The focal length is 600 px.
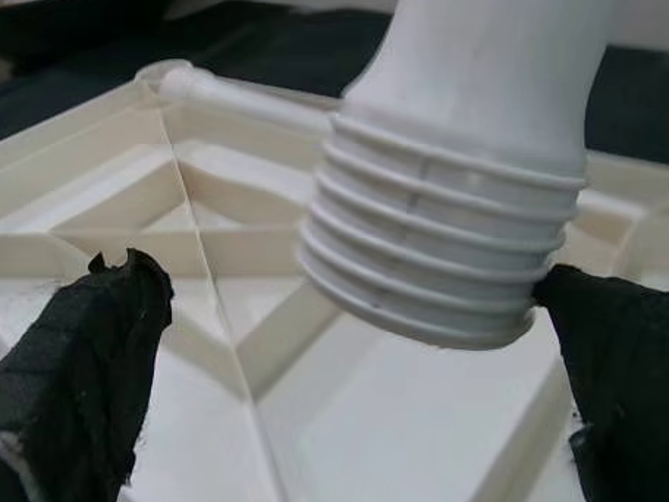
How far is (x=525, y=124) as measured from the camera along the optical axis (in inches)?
3.79

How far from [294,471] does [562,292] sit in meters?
0.177

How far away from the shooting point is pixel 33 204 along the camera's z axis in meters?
0.437

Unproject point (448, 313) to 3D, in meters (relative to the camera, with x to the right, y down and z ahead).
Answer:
(0.019, 0.010, 0.101)

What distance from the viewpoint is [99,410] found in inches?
2.92

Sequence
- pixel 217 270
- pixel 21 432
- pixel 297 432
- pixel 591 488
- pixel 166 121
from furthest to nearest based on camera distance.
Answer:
pixel 166 121 > pixel 217 270 > pixel 297 432 > pixel 591 488 > pixel 21 432

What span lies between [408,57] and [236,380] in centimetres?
20.1

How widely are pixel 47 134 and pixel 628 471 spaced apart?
1.692 ft

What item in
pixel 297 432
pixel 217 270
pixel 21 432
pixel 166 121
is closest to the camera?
pixel 21 432

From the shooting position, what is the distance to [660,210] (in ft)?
1.005

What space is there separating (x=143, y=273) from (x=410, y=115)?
5.1cm

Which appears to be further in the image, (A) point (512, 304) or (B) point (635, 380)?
(A) point (512, 304)

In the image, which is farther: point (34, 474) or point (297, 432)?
point (297, 432)

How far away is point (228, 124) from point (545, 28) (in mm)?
421

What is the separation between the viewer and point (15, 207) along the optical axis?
43.7 centimetres

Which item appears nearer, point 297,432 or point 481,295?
point 481,295

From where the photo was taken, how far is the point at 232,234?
346 mm

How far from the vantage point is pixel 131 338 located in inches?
3.43

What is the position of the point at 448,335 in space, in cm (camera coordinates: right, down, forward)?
(1.9, 1.4, 10.2)

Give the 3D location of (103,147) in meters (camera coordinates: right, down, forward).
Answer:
(-0.194, -0.087, 0.488)

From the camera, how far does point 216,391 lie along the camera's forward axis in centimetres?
27.3

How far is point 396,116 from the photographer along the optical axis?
0.099 m

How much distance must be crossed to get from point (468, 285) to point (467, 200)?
0.015 metres
